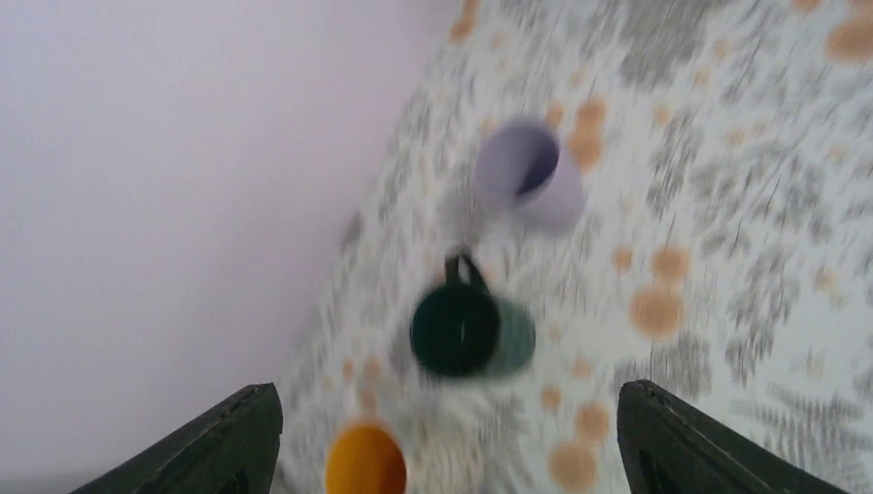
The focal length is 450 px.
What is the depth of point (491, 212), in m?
0.483
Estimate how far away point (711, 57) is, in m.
0.397
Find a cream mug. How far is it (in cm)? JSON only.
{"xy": [405, 450], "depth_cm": 32.5}
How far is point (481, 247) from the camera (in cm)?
47.7
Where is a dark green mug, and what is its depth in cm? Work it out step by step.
Pixel: (456, 319)
Endpoints: (429, 371), (485, 283)
Apparent size = √((485 - 429)² + (371 - 283)²) = 104 px
Physical size ≈ 9.1 cm
Distance from the camera = focal length · physical size / apparent size = 450 · 9.1 / 104 = 39.4 cm
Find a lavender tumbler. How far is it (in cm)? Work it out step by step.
Pixel: (525, 174)
Endpoints: (482, 144), (585, 201)
Apparent size = √((585 - 482)² + (201 - 144)²) = 118 px
Physical size ≈ 10.6 cm
Distance from the camera = focal length · physical size / apparent size = 450 · 10.6 / 118 = 40.4 cm
